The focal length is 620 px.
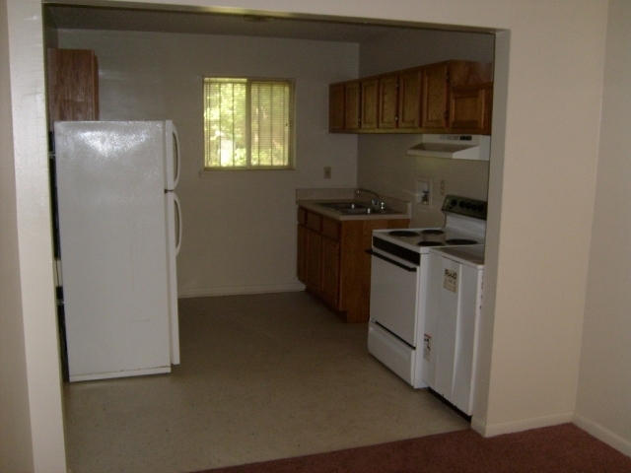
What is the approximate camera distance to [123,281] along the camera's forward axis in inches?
152

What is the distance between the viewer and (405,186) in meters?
5.27

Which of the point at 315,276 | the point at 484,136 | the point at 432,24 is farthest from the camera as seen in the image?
the point at 315,276

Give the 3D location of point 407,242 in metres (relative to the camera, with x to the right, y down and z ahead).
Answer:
(0.57, 0.04, 3.85)

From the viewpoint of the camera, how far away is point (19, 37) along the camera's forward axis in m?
2.29

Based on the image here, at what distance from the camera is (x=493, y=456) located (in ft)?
9.89

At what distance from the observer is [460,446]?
311 centimetres

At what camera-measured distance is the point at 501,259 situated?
309cm

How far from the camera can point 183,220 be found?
584 cm

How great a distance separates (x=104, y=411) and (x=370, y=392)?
1.55 meters

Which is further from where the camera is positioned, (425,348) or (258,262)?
(258,262)

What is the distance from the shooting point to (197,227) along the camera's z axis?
5.88 meters

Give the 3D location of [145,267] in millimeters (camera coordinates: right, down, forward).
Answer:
(-1071, 196, 3900)

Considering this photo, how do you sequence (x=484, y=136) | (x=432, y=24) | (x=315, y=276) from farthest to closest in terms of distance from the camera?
(x=315, y=276), (x=484, y=136), (x=432, y=24)

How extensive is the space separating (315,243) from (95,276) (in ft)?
7.32

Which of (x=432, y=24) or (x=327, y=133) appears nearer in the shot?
(x=432, y=24)

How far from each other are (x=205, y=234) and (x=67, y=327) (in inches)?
87.5

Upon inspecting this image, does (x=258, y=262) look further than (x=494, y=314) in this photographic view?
Yes

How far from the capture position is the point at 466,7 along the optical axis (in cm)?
287

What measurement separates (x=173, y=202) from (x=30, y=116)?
161 cm

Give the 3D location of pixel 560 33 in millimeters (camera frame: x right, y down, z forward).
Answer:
(1199, -996, 3031)

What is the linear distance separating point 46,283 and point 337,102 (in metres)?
3.93

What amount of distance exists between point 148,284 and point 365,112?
2.44 m
